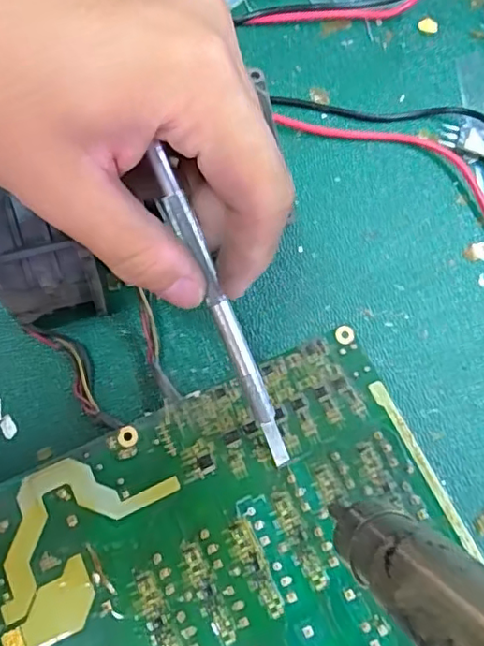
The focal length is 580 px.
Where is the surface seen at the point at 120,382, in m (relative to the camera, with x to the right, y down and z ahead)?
(-0.056, 0.027, 0.259)

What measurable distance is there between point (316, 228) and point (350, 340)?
0.075 metres

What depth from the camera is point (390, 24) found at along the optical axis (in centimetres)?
33.2

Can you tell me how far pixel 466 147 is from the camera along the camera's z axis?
1.025 feet

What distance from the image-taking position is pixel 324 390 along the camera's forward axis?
0.773ft

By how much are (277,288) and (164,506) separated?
11.7cm

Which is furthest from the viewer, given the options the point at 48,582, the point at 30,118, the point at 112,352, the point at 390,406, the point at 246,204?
the point at 112,352

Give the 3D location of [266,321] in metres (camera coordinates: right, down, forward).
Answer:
(0.010, -0.001, 0.278)

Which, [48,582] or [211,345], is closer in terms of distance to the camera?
[48,582]

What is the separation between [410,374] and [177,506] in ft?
0.418

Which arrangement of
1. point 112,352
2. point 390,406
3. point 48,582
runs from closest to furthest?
point 48,582 < point 390,406 < point 112,352

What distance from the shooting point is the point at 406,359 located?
0.927ft

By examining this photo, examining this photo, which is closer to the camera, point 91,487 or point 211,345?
point 91,487

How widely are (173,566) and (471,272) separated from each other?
196 millimetres

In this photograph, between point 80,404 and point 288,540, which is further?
point 80,404

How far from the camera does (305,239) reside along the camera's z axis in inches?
11.46

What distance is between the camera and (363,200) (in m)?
0.303

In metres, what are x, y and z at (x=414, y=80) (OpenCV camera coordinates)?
(0.093, -0.134, 0.326)

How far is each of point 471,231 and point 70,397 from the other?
0.211 metres

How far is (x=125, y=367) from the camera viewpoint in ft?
0.860

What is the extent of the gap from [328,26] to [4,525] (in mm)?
300

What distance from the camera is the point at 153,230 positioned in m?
0.175

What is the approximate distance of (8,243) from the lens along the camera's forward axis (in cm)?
19.2
